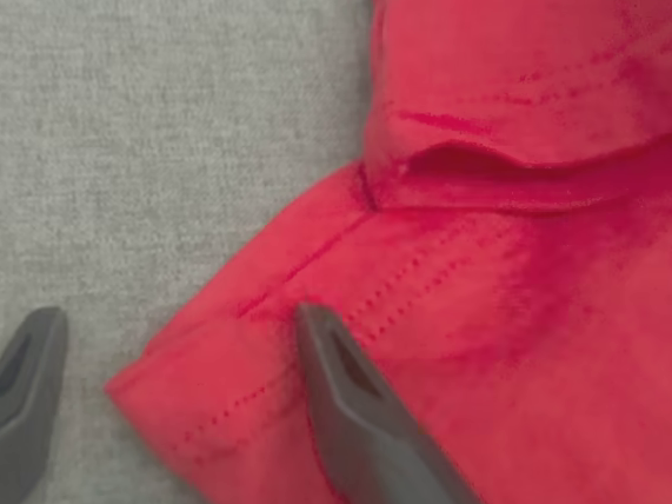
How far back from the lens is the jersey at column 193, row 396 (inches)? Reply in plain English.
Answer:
The camera is separated from the jersey at column 193, row 396 by 3.5 inches.
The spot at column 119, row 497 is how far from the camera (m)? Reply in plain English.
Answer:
The spot at column 119, row 497 has a depth from the camera of 0.080 meters.
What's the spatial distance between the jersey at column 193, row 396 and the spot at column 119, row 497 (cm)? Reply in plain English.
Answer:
Measured point to point, the jersey at column 193, row 396 and the spot at column 119, row 497 are 1.9 centimeters apart.
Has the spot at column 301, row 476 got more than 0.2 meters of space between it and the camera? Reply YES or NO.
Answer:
NO
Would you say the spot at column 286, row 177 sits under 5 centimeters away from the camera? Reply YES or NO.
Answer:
NO
